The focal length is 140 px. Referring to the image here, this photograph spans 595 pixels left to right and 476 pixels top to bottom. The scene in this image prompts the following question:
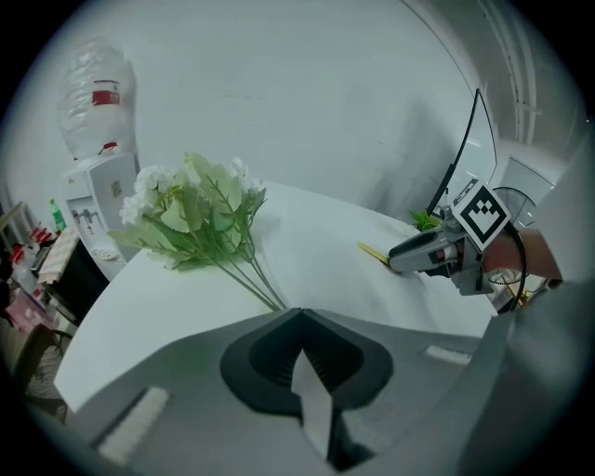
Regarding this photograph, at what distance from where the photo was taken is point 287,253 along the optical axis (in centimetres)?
20.3

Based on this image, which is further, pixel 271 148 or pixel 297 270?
pixel 271 148

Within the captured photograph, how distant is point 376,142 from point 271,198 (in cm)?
69.9

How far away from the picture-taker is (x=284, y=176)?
0.641m

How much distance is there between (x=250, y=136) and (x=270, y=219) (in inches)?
18.70

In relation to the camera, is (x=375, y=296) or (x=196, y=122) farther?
(x=196, y=122)

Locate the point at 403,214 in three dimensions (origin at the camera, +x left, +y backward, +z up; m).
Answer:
(-0.888, -1.024, 0.201)

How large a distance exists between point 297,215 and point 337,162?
1.707 ft

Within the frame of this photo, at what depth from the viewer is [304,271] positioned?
0.599ft

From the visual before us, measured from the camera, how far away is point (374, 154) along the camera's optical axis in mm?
660

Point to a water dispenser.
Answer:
(98, 177)

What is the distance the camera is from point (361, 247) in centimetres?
26.7

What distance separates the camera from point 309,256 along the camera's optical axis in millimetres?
211

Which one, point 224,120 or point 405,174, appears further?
point 405,174

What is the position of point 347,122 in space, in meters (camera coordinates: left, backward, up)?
(-0.230, -0.531, 0.546)

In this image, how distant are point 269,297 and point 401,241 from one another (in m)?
0.389

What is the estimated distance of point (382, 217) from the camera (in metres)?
0.471

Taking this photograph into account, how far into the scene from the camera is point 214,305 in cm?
11.6
